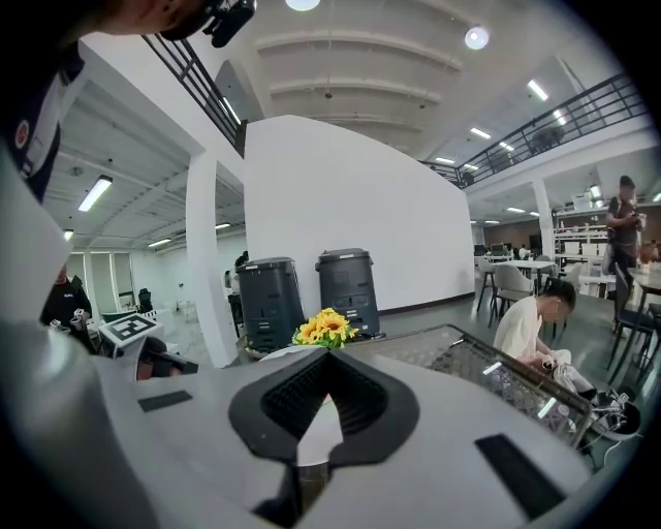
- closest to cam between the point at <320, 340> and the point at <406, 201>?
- the point at <320, 340>
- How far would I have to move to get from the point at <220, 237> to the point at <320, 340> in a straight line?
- around 4.65 m
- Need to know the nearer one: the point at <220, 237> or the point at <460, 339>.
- the point at <460, 339>
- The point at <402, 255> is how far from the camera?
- around 2.22 m
